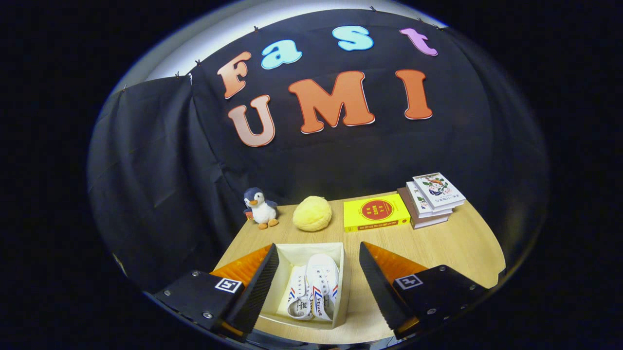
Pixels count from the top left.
more remote of the penguin at <260, 208> and the yellow ball at <312, 213>: The penguin
depth to the box at <343, 287>: 26 cm
the yellow book at <375, 214>–the penguin at <260, 208> distance: 50 cm
distance to the spot at pixel <377, 140> minus distance to the yellow book at <375, 214>: 12 cm
sensor-to-spot at pixel <259, 75> distance: 61 cm
3D distance between the yellow ball at <312, 213> and the spot at pixel <343, 225>: 14 cm
